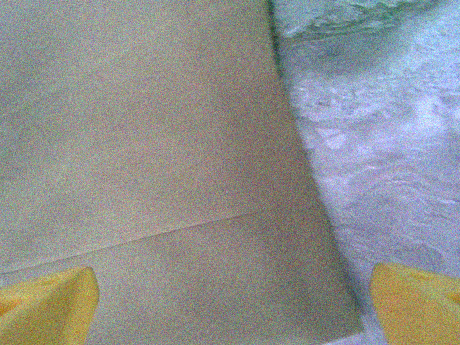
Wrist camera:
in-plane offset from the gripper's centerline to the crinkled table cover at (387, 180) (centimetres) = right by 8.0; up by 0.7
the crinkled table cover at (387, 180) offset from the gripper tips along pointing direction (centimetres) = 5.9
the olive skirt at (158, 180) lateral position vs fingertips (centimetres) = left by 5.4
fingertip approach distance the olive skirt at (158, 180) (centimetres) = 11.6
